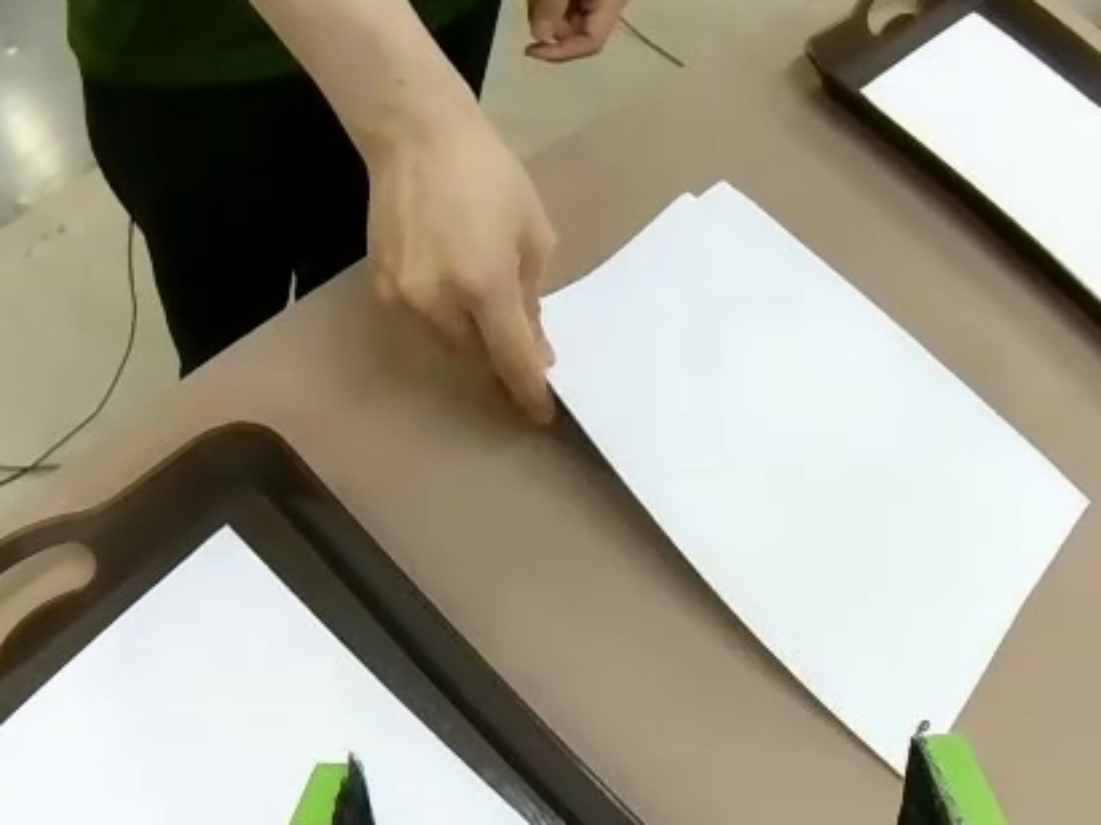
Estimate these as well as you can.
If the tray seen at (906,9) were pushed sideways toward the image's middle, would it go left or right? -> left
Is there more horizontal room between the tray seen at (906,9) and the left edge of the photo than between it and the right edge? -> yes
